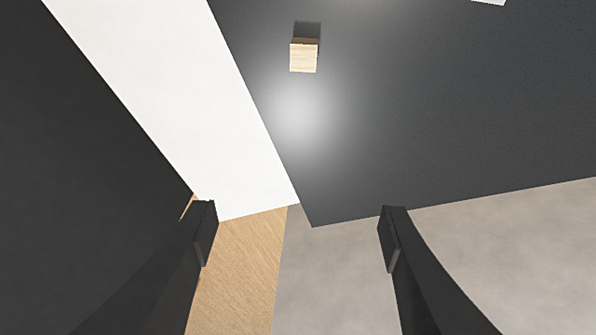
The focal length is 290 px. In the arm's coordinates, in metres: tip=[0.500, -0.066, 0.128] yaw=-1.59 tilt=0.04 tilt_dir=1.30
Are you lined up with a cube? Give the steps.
Cube: at (304, 54)
Where the gripper would land: (313, 48)
Error right in the picture ≈ -0.010 m
Error up in the picture ≈ -0.005 m
Picture right, in the arm's axes = (cos(yaw), sin(yaw)) = (cos(-1.59), sin(-1.59)) = (-0.019, -1.000)
Picture up, in the arm's axes = (-sin(yaw), cos(yaw)) = (1.000, -0.019)
Move = error right × picture right + error up × picture up = -0.010 × (-0.019, -1.000) + (-0.005) × (1.000, -0.019) = (-0.005, 0.010) m
Target = tip + move = (0.500, -0.066) + (-0.005, 0.010) = (0.495, -0.056) m
Distance to move = √((-0.005)² + 0.010²) = 0.011 m
Lined up (within 0.02 m)? 0.011 < 0.02, so yes
